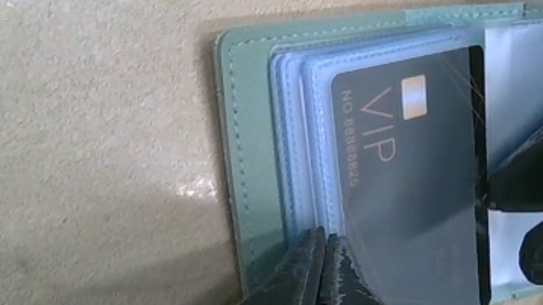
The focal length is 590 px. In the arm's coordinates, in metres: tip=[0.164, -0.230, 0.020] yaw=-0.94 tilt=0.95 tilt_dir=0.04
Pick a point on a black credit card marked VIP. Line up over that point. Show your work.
Black credit card marked VIP: at (407, 181)
Spot straight below the gripper: (301, 238)
Gap right in the picture ≈ 0.024 m
Gap up in the picture ≈ 0.015 m
Picture right, in the arm's axes = (cos(yaw), sin(yaw)) = (cos(-0.94), sin(-0.94)) = (0.590, -0.808)
Picture up, in the arm's axes = (-sin(yaw), cos(yaw)) = (0.808, 0.590)
Move = gap right × picture right + gap up × picture up = 0.024 × (0.590, -0.808) + 0.015 × (0.808, 0.590) = (0.026, -0.011) m
New position = tip + move = (0.164, -0.230) + (0.026, -0.011) = (0.190, -0.241) m
Length of the move = √(0.026² + (-0.011)²) = 0.028 m
Lined up to begin with (within 0.02 m)? 0.028 ≥ 0.02, so no
